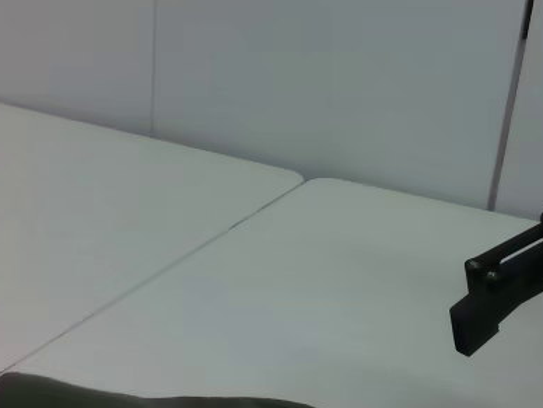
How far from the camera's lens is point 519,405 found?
481mm

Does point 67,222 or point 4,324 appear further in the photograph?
point 67,222

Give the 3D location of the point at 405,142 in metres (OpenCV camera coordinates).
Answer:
(0.130, -0.060, 0.831)

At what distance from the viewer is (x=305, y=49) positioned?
2.778 feet

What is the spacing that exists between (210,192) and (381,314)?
25.8 cm

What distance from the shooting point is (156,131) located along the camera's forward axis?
0.94 m

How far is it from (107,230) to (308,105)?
0.28 metres

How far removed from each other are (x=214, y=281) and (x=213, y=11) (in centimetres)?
37.2

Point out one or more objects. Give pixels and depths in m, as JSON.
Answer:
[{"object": "pale panelled wall", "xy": [314, 13], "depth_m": 0.833}]

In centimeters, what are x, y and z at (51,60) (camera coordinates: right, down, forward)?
(-24.9, -16.1, 96.5)

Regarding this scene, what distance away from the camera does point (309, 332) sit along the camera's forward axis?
540mm

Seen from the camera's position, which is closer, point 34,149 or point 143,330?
point 143,330

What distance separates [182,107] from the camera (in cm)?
91.8

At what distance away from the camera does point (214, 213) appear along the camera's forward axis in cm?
72.8

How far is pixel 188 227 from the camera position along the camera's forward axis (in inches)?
27.23

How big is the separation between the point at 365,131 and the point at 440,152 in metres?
0.08

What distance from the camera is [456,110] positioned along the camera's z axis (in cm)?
80.4
